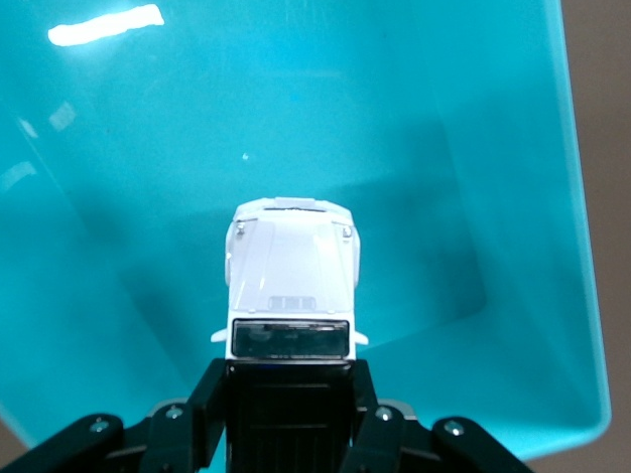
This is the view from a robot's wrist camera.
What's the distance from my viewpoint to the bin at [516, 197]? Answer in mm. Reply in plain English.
Its depth is about 182 mm.
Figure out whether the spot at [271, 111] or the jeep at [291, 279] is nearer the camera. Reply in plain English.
The jeep at [291, 279] sits closer.
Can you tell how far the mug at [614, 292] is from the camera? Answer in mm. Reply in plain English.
I'd need a view that shows the mug, and this one doesn't.
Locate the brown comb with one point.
I don't see any brown comb in this image.
